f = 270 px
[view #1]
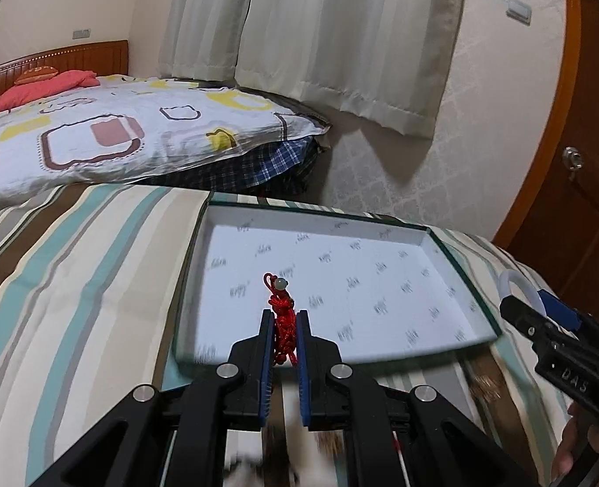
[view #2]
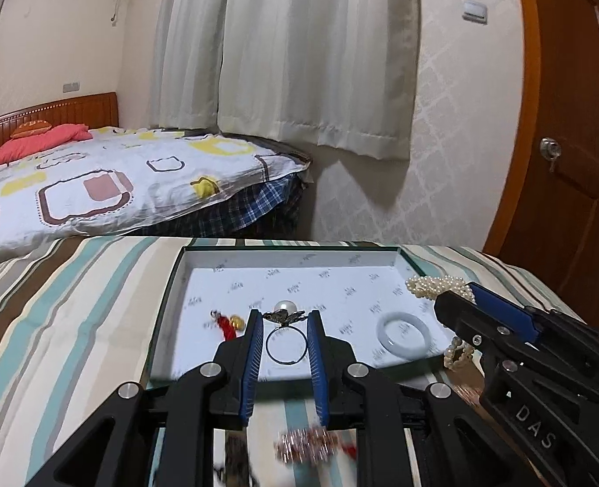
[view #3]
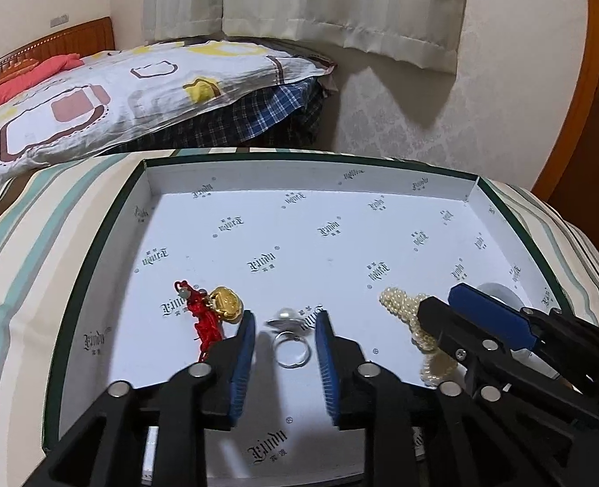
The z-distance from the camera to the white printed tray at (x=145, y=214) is 18.6 cm.
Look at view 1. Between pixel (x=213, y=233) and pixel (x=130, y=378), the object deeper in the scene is pixel (x=213, y=233).
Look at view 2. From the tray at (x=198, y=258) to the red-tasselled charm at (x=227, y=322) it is 12.5 cm.
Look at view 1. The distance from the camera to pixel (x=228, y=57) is 100.0 cm.
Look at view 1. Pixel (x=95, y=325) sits 17.3 cm from the camera.
